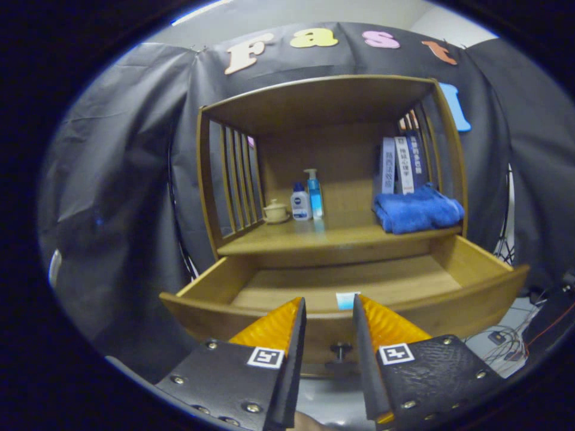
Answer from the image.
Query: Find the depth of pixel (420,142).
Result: 41.6 centimetres
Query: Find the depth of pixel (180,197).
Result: 75.6 centimetres
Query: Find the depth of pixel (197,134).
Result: 40.4 centimetres
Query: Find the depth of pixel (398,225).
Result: 31.9 centimetres
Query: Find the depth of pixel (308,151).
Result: 68.5 centimetres
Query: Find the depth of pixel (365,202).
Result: 67.2 centimetres
